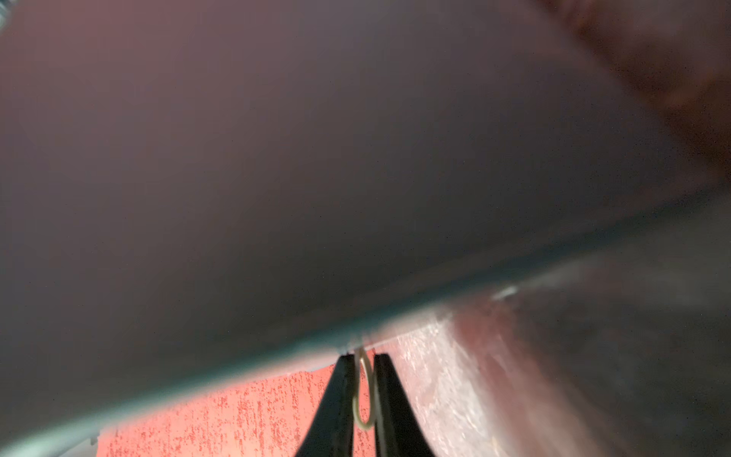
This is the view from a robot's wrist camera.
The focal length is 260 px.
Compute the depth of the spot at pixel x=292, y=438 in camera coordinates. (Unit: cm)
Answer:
59.3
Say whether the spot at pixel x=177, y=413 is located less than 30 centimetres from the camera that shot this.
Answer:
no
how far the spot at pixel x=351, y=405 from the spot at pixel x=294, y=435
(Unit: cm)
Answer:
68.0
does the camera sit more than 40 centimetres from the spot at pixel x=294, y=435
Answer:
yes
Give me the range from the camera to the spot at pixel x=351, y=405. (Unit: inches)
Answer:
2.9
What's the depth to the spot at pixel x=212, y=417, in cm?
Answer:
61.2
